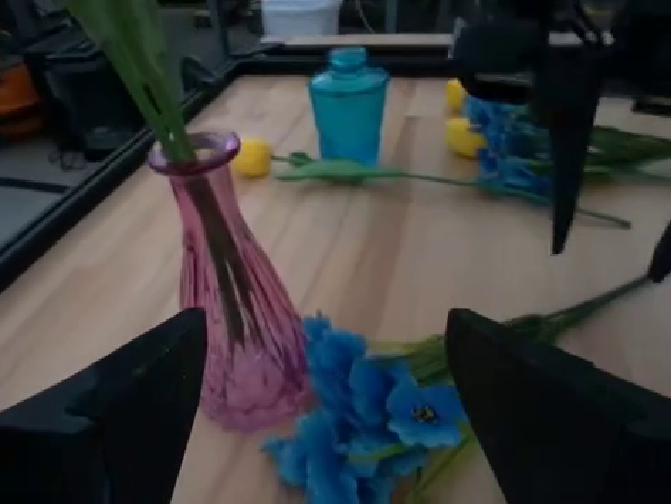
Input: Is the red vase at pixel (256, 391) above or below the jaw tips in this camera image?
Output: below
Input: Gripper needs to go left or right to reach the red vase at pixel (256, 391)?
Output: left
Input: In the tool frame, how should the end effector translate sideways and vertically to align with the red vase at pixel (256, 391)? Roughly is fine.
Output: left 3cm, down 8cm
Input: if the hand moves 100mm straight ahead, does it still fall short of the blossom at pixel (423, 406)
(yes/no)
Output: no
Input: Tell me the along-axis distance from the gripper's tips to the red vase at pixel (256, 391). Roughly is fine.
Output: 9cm
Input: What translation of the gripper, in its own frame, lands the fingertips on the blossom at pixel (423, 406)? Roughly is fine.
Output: right 4cm, down 7cm, forward 6cm
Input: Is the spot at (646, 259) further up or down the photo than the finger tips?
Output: up
